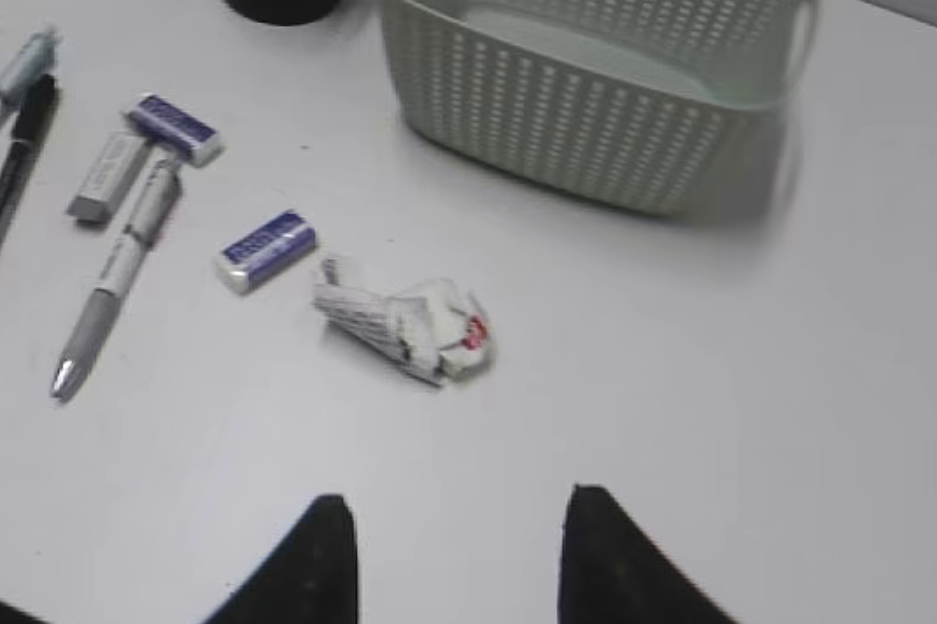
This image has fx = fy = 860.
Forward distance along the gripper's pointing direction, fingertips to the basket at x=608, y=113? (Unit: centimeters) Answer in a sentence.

To be level with the basket at x=608, y=113, the gripper must still advance 31.3 centimetres.

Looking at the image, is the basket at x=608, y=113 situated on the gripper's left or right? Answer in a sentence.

Relative to my fingers, the basket at x=608, y=113 is on my right.

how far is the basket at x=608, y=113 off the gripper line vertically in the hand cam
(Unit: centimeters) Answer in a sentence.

Looking through the wrist camera, the vertical separation between the gripper's forward line and the basket at x=608, y=113 is 1.9 centimetres up.

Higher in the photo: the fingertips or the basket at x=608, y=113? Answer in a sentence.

In the photo, the basket at x=608, y=113 appears higher than the fingertips.

